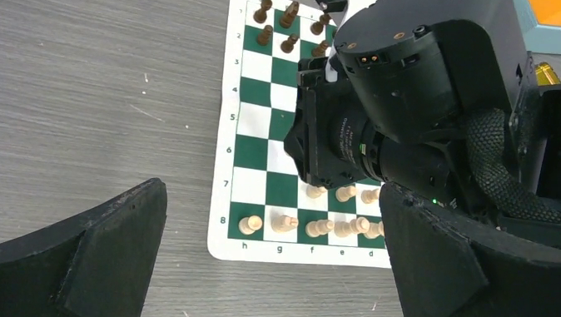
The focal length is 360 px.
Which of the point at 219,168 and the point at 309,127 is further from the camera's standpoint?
the point at 219,168

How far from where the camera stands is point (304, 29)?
1.534 ft

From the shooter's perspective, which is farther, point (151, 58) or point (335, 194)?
point (335, 194)

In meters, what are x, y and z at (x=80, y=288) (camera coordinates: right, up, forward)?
(-0.047, -0.031, 0.085)

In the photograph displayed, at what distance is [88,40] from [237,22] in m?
0.168

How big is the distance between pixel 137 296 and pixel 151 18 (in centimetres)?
35.2

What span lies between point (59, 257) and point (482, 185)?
0.154m

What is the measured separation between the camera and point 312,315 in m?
0.364

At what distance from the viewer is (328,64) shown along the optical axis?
0.249m

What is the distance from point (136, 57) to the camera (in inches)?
14.68

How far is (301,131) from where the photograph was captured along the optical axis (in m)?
0.321

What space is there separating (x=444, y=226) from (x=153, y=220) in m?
0.099

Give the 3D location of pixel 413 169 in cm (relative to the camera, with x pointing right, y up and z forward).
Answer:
(7.0, -0.6, 19.0)

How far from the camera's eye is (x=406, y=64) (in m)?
0.140

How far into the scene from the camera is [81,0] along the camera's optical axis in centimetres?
36.8

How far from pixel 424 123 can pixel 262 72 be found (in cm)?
29.3

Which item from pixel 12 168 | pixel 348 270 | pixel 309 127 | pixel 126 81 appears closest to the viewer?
pixel 309 127

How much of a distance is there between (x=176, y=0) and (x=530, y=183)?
1.300ft

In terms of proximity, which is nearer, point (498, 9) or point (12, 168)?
point (498, 9)

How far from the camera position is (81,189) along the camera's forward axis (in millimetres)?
319

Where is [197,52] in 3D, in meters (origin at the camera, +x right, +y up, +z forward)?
(-0.094, 0.121, 0.402)

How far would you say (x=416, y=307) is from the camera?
111 mm

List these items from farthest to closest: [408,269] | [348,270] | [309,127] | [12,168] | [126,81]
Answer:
[348,270] > [126,81] > [12,168] > [309,127] > [408,269]
